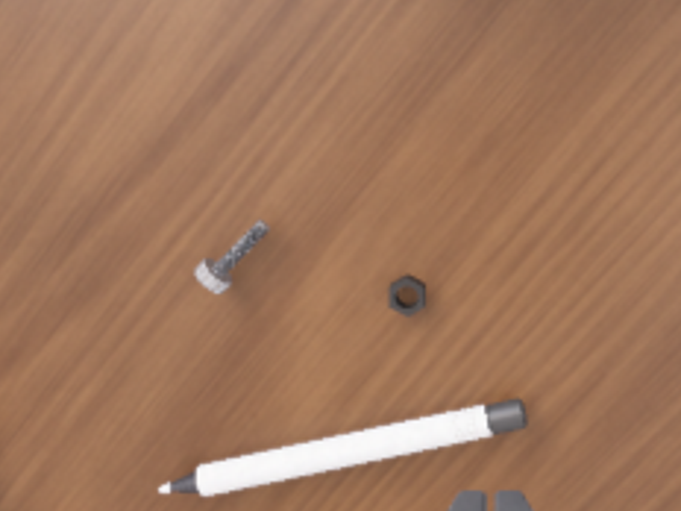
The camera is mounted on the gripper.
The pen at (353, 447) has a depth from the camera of twenty-three centimetres.
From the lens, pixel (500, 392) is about twenty-three centimetres away.
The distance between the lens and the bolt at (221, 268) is twenty-three centimetres.
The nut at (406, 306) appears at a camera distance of twenty-three centimetres.
